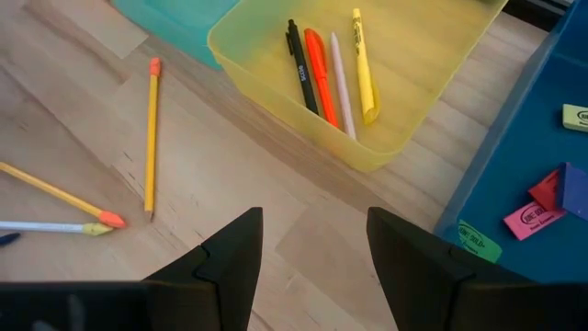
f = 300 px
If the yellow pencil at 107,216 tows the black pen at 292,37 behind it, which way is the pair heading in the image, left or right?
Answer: left
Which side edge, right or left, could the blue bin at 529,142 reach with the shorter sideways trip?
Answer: right
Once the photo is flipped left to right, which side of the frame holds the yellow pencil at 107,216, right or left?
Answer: right
